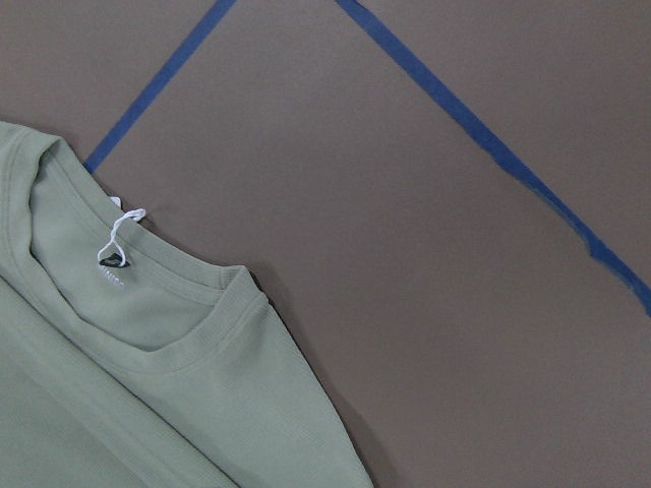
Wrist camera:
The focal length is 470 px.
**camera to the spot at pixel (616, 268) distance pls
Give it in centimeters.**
24.6

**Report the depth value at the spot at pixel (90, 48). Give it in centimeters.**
31.5

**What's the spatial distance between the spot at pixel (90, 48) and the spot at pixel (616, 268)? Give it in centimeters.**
35.0

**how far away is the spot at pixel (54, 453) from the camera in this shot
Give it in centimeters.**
33.4

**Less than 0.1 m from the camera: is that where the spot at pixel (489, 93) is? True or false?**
false

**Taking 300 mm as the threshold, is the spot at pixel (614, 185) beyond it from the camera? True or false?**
false

